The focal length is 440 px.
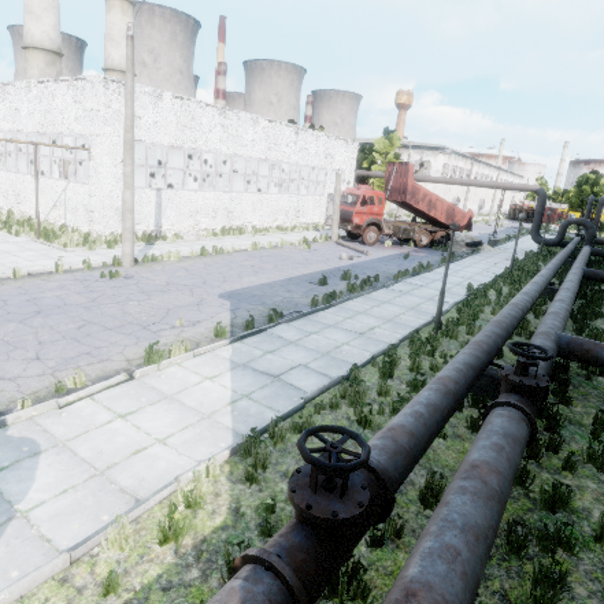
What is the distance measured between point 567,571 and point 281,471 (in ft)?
12.2

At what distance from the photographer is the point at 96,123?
2097 cm

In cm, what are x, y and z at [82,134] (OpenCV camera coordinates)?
(-1119, -858, 2183)

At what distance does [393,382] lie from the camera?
9.86 meters

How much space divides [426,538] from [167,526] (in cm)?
284

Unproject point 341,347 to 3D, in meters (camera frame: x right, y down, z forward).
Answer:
(1.04, 1.14, 11.58)

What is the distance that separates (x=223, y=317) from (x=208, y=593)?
874cm

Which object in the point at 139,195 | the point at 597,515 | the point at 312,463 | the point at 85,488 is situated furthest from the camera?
the point at 139,195

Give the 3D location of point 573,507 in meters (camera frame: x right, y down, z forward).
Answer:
(3.90, 2.93, 6.52)

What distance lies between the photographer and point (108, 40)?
39015mm

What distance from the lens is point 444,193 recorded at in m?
63.1

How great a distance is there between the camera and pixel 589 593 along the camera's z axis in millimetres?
5164

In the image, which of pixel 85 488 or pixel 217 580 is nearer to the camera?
pixel 217 580

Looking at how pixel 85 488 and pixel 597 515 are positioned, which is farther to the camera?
pixel 597 515

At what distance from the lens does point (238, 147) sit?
28.6 meters

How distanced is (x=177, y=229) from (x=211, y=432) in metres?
20.7

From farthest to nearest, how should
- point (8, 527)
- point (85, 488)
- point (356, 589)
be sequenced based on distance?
point (85, 488)
point (8, 527)
point (356, 589)

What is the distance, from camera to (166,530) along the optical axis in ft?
16.7

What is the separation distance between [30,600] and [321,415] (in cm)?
500

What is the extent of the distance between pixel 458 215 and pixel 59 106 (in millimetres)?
26211

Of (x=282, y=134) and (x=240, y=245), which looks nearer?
(x=240, y=245)

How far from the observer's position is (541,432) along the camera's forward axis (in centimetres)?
846

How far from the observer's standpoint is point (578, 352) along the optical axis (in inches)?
393
